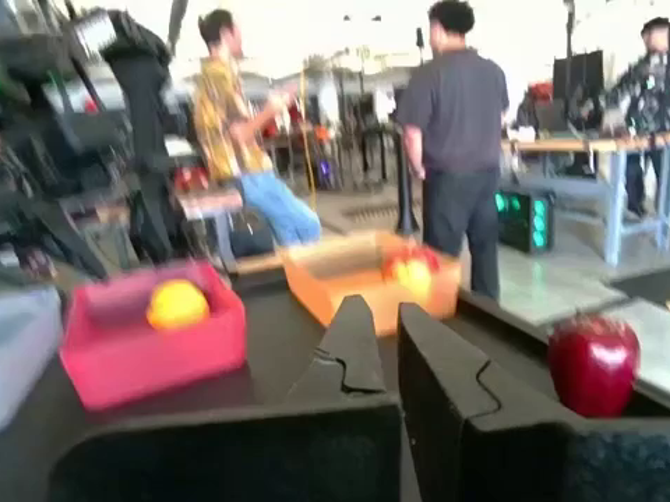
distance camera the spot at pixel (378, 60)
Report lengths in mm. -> 5156 mm
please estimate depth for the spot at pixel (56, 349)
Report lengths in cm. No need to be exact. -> 62 cm
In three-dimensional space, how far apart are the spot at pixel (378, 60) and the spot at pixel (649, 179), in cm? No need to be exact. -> 307 cm
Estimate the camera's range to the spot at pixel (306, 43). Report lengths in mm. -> 4921 mm
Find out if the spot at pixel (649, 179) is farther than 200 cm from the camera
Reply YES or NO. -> YES
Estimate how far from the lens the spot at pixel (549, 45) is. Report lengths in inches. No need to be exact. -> 173 in
